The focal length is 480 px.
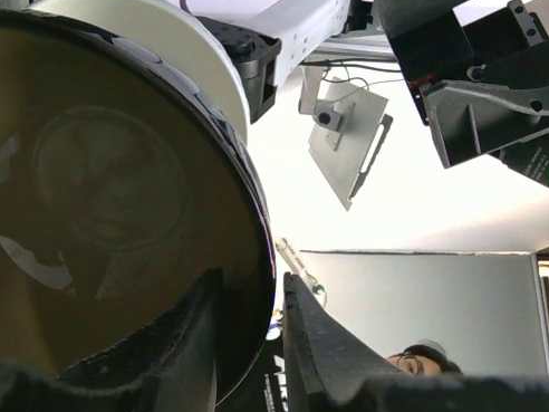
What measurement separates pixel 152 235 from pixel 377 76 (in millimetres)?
834

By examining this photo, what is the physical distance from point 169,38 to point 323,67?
2.344 feet

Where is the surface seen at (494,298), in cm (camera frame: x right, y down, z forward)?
(129.5, 54.5, 280.2)

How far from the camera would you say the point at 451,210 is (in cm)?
217.2

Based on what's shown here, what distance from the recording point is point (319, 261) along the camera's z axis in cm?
279.4

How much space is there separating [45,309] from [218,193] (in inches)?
2.89

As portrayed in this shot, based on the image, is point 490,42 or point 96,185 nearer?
point 96,185

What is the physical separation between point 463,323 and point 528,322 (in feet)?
1.296

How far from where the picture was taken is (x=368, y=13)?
65.0 centimetres

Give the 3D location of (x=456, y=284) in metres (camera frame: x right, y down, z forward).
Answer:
(1.071, 0.460, 2.809)

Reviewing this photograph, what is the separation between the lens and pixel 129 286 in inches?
6.12

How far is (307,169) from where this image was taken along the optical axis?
1730 millimetres

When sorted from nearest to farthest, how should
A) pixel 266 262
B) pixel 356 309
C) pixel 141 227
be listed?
1. pixel 266 262
2. pixel 141 227
3. pixel 356 309

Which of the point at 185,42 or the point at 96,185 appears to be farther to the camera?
the point at 185,42

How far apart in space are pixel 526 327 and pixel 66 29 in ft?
10.340

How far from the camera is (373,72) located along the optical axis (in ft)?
2.913

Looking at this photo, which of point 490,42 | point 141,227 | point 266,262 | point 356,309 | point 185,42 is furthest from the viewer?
point 356,309

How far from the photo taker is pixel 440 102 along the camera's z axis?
28.5 cm

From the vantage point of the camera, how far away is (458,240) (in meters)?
2.616

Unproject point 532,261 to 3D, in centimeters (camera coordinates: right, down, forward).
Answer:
(155.8, 33.7, 287.9)

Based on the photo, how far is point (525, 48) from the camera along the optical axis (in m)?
0.353

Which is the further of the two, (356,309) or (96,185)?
(356,309)
